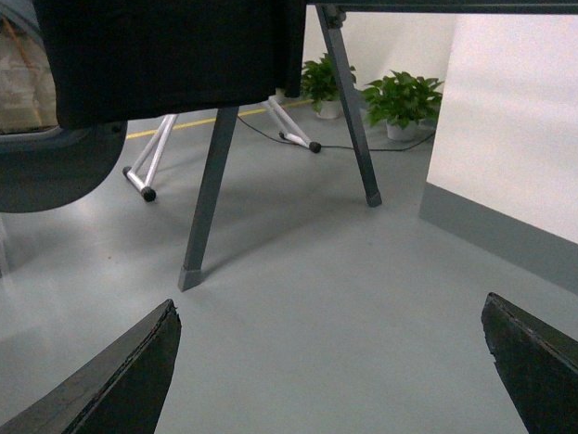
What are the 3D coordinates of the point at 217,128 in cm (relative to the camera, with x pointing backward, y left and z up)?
(-74.7, 14.4, 17.8)

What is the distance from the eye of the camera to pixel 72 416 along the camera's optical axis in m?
0.062

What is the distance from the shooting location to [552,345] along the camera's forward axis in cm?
7.6

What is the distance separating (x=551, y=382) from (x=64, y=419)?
9.4 centimetres

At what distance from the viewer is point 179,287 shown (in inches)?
35.78

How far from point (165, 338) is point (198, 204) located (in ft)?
2.574

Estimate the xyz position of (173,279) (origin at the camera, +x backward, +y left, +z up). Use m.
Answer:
(-0.937, 0.295, -0.159)

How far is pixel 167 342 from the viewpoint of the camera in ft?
0.297

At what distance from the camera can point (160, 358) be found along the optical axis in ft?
0.285

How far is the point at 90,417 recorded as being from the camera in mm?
64

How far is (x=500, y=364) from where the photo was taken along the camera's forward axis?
9.1 cm

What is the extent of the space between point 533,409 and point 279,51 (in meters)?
0.709

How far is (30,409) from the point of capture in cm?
6.3

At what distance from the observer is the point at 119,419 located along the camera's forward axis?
0.236 ft

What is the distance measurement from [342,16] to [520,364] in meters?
1.045

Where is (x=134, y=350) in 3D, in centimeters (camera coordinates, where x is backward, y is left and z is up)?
(-7.8, 3.3, -2.8)

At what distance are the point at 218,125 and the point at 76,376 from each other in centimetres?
71.2
